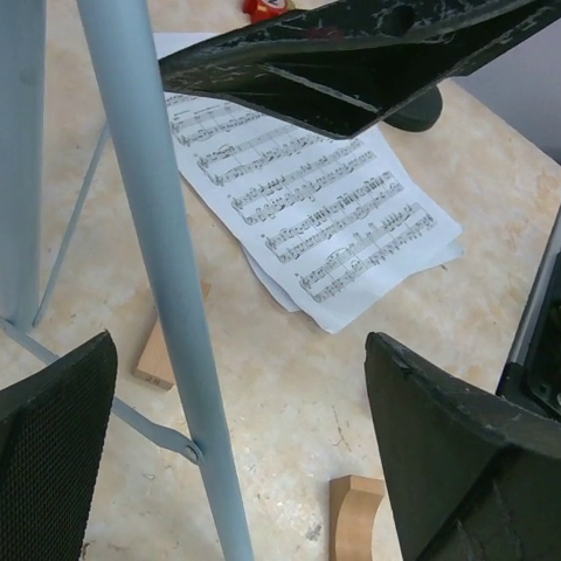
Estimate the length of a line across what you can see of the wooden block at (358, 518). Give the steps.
Physical size ≈ 2.6 cm
Endpoints: (330, 518), (374, 518)
Size in the image = 374 - 330 = 44 px
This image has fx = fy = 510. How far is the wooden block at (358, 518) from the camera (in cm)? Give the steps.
Distance from the camera = focal length * physical size / size in the image = 510 * 2.6 / 44 = 30.1 cm
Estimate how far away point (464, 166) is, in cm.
53.8
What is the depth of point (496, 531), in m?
0.075
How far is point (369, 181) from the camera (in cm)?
47.0
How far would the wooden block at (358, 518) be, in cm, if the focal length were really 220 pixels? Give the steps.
Distance from the camera = focal length * physical size / size in the image = 220 * 2.6 / 44 = 13.0 cm
